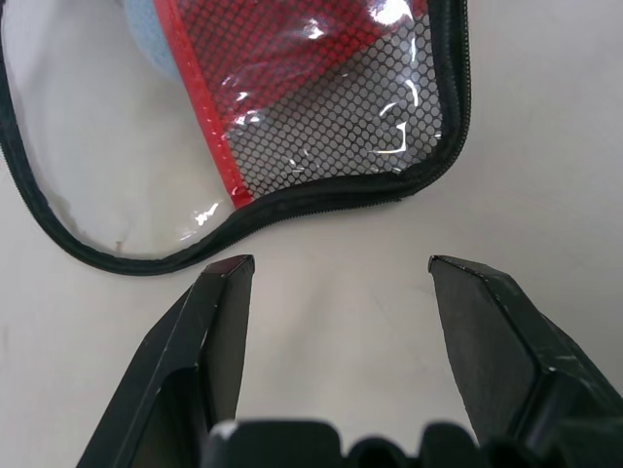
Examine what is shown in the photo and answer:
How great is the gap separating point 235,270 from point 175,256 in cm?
9.8

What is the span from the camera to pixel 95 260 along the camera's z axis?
18.3cm

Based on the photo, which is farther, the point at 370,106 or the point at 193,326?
the point at 370,106

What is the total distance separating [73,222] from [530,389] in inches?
7.98

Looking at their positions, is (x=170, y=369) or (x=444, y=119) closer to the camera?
(x=170, y=369)

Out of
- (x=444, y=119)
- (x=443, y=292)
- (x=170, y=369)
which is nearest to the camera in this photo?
(x=170, y=369)

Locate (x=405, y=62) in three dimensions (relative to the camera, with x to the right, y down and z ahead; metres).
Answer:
(0.032, -0.059, 0.130)

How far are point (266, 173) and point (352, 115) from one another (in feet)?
0.138

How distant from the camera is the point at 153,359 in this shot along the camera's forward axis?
6.3 centimetres

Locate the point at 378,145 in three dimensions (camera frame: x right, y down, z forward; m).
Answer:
(0.025, -0.033, 0.143)

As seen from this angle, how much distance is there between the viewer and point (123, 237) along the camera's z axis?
0.182 metres

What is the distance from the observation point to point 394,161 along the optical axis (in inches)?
5.63

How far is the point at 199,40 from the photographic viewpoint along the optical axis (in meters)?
0.136

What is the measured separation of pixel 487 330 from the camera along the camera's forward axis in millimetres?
74

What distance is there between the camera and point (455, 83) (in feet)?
0.423

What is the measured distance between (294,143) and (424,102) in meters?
0.050

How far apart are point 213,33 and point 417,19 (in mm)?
69

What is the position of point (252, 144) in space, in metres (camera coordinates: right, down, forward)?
(-0.024, -0.037, 0.155)

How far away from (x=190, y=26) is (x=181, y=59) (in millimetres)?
12

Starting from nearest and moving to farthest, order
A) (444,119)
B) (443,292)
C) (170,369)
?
(170,369)
(443,292)
(444,119)

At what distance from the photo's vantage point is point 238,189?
0.163 metres

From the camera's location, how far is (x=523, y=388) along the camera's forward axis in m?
0.063

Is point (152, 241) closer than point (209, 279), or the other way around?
point (209, 279)
